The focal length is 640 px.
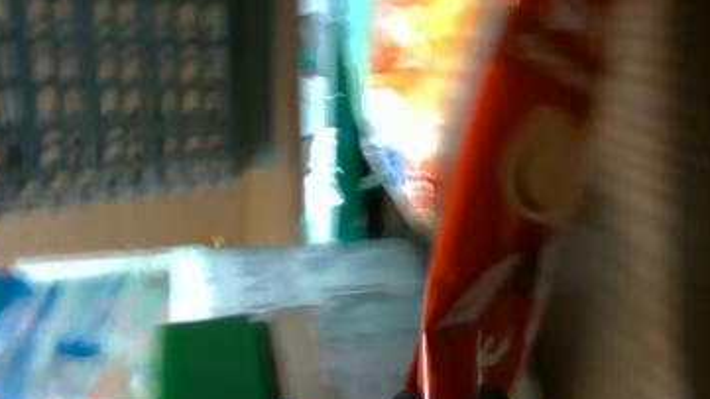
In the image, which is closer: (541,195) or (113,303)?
(541,195)

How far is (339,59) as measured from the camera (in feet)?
0.808

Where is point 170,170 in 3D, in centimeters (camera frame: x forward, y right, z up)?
(61.4, -16.7, 2.7)

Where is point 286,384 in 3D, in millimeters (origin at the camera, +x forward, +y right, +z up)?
(133, -14, -38)

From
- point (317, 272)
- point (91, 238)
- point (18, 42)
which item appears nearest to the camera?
point (317, 272)

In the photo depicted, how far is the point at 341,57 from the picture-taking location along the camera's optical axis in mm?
246

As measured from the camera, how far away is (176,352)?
0.139 metres

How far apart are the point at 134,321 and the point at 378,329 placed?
3.281ft

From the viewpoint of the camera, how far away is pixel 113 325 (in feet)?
3.482

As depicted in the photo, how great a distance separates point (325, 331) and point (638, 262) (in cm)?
7.2

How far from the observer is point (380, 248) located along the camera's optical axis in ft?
0.750

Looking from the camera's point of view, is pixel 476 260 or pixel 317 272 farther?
pixel 317 272

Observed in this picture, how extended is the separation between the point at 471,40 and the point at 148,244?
38.92 inches

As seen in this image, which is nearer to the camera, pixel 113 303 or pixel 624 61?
pixel 624 61

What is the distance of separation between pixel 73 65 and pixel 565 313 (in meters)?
0.522

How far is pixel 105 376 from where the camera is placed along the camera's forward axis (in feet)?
3.534

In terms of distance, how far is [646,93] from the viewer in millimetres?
103

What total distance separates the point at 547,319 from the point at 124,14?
20.05 inches

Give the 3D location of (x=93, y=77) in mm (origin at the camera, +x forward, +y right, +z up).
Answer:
(564, -215, 101)

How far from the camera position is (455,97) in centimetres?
12.2

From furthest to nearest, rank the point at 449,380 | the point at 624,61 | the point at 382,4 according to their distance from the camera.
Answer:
1. the point at 382,4
2. the point at 624,61
3. the point at 449,380

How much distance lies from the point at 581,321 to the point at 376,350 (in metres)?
0.045

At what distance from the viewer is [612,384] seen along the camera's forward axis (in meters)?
0.116
